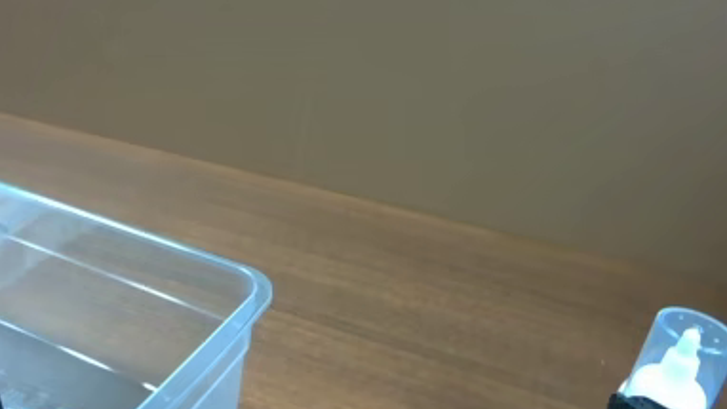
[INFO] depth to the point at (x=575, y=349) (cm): 47
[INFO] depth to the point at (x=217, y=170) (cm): 66
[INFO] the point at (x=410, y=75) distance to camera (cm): 59
